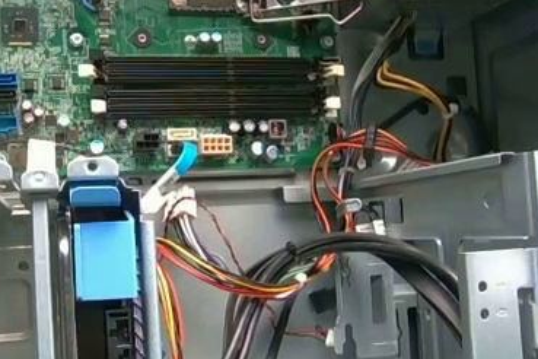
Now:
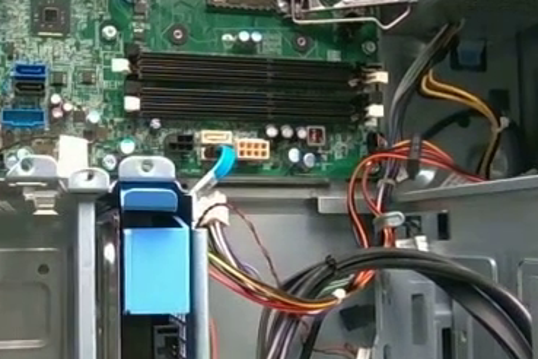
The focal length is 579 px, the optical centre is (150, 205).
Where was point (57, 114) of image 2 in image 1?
[29, 119]
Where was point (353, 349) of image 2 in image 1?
[323, 331]
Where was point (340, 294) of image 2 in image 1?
[301, 277]
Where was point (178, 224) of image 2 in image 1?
[126, 217]
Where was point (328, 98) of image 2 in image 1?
[288, 92]
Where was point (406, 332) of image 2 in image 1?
[366, 311]
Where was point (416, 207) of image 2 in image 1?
[374, 193]
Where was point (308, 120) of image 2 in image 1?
[270, 114]
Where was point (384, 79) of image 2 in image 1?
[340, 72]
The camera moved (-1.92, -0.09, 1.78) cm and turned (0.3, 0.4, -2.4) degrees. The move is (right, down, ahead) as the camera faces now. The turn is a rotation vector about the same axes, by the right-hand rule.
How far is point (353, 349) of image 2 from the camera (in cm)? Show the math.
Same point in image 1: (323, 331)
Lens distortion: small
With the camera's turn undone = (323, 331) rotated by (-0.3, -0.4, 2.4) degrees = (313, 341)
Disparity in x = 313 - 353 = -40 px
Pixels from centre = 313 - 150 = 163 px
Depth = (focal length * move right - pixels from centre * move ahead) / disparity = (579 * (-1.92) - 163 * 1.78) / (-40) = (-1111.68 - 290.14) / (-40) = -1401.82 / (-40) = 35.0 cm
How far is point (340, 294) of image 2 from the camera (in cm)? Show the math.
Same point in image 1: (301, 277)
Lens distortion: small
With the camera's turn undone = (301, 277) rotated by (-0.3, -0.4, 2.4) degrees = (294, 286)
Disparity in x = 294 - 340 = -46 px
Pixels from centre = 294 - 150 = 144 px
Depth = (focal length * move right - pixels from centre * move ahead) / disparity = (579 * (-1.92) - 144 * 1.78) / (-46) = (-1111.68 - 256.32) / (-46) = -1368 / (-46) = 29.7 cm
